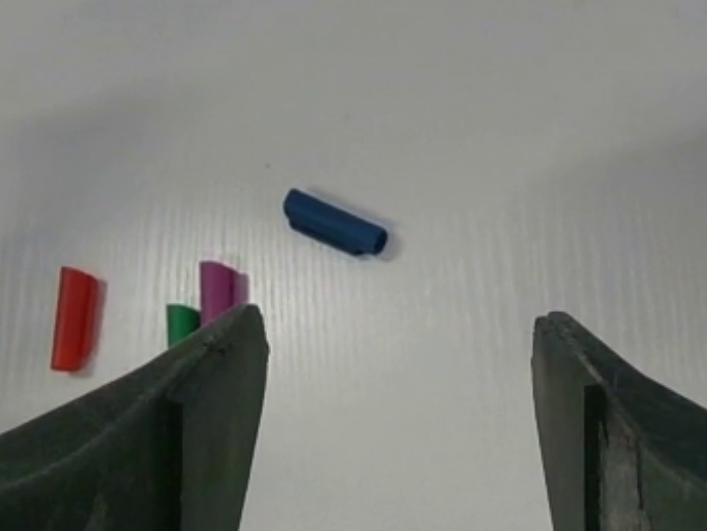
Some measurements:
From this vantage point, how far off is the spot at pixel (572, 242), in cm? Roughly 27.6 cm from the viewpoint.
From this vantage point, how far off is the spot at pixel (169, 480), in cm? Roughly 10.2 cm from the viewpoint.
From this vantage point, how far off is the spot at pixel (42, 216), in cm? Roughly 36.2 cm from the viewpoint.
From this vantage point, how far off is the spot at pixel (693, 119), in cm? Roughly 27.0 cm from the viewpoint.
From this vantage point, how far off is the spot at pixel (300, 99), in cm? Roughly 33.0 cm from the viewpoint.
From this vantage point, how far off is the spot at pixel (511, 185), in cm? Roughly 28.9 cm from the viewpoint.
